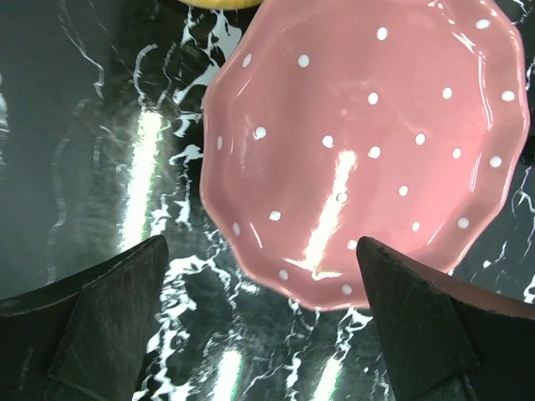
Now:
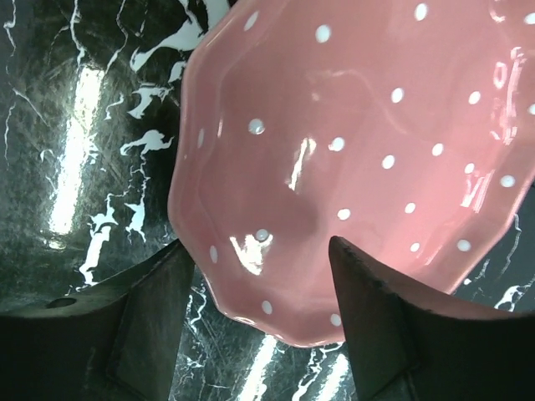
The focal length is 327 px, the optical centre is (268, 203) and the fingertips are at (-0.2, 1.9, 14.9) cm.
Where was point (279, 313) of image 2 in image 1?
[295, 280]
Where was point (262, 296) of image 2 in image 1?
[278, 265]
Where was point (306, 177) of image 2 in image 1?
[305, 169]
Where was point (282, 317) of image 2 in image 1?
[298, 284]
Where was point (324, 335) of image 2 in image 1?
[338, 301]
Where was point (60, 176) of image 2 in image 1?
[129, 183]
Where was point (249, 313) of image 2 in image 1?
[268, 278]
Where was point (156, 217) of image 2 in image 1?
[199, 211]
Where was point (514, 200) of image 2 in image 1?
[505, 177]
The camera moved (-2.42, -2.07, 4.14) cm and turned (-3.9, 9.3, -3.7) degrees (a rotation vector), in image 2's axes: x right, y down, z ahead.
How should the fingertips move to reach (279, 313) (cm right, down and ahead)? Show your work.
Same point in image 1: (295, 280)
Lens distortion: small
Corrected for the turn = (295, 280) rotated by (3.9, -9.3, 3.7) degrees = (238, 257)
Parallax in y = 257 − 313 = -56 px
Pixels from centre = 257 − 203 = 54 px
Depth = (focal length × move down − pixels from centre × move ahead) ÷ parallax = (327 × (-2.07) − 54 × 4.14) ÷ (-56) = (-676.89 − 223.56) ÷ (-56) = -900.45 ÷ (-56) = 16.1 cm
Right of the camera = (x − centre x) × depth ÷ focal length = (279 − 268) × 16.1 ÷ 327 = 0.5 cm
Down from the camera = (y − centre y) × depth ÷ focal length = (313 − 203) × 16.1 ÷ 327 = 5.4 cm
Offset = (right, down, depth) − fingertips = (0.5, 5.4, 16.1) − (-0.2, 1.9, 14.9) = (0.7, 3.5, 1.2) cm
Between the fingers? no
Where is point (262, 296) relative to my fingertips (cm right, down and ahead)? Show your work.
Same point in image 1: (278, 265)
Lens distortion: small
Corrected for the turn = (278, 265) rotated by (3.9, -9.3, 3.7) degrees = (222, 241)
Parallax in y = 241 − 296 = -55 px
Pixels from centre = 241 − 203 = 38 px
Depth = (focal length × move down − pixels from centre × move ahead) ÷ parallax = (327 × (-2.07) − 38 × 4.14) ÷ (-55) = (-676.89 − 157.32) ÷ (-55) = -834.21 ÷ (-55) = 15.2 cm
Right of the camera = (x − centre x) × depth ÷ focal length = (262 − 268) × 15.2 ÷ 327 = -0.3 cm
Down from the camera = (y − centre y) × depth ÷ focal length = (296 − 203) × 15.2 ÷ 327 = 4.3 cm
Offset = (right, down, depth) − fingertips = (-0.3, 4.3, 15.2) − (-0.2, 1.9, 14.9) = (-0.1, 2.4, 0.3) cm
Between the fingers? maybe
